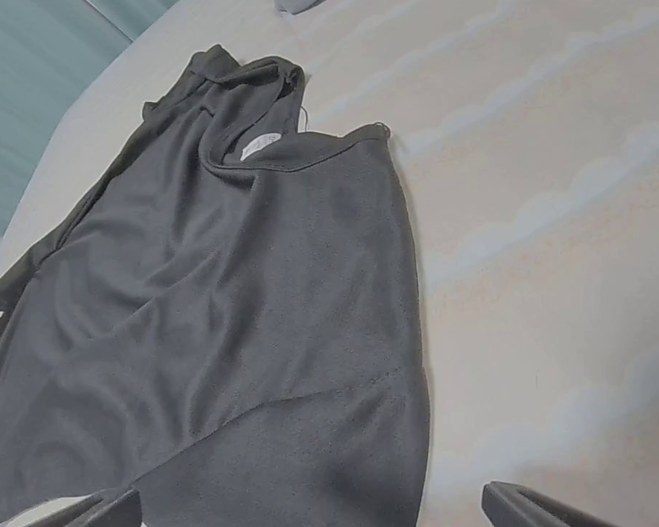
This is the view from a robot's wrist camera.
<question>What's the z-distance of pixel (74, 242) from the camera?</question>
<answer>Looks like 39.8 centimeters.</answer>
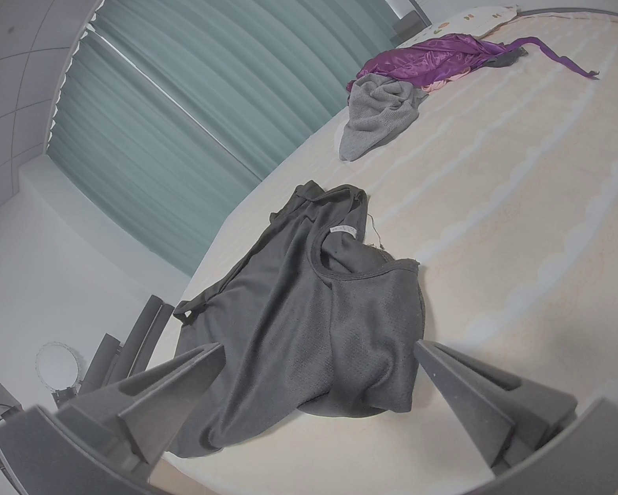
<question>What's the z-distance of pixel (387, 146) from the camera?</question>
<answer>Looks like 31.9 centimeters.</answer>
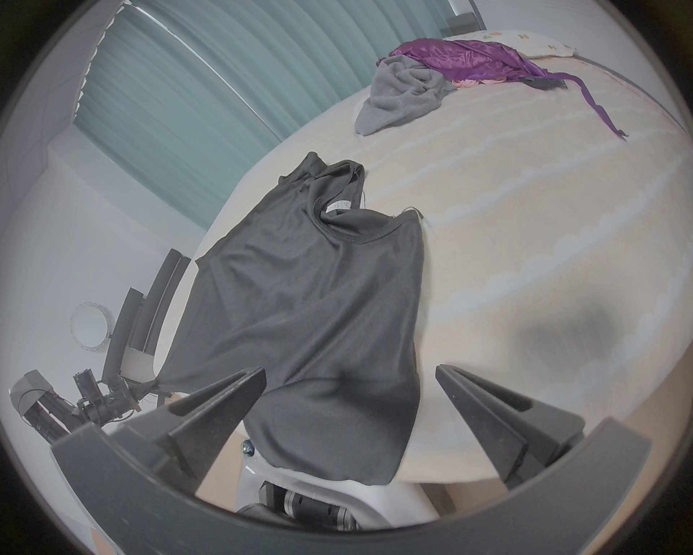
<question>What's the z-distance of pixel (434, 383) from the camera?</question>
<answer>Looks like 9.8 centimeters.</answer>
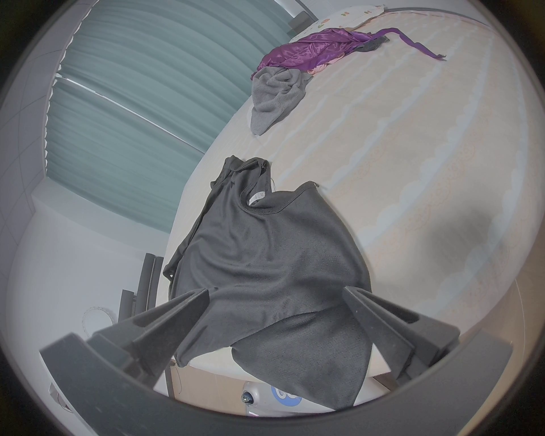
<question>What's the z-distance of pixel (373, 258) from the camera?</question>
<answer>Looks like 10.4 centimeters.</answer>
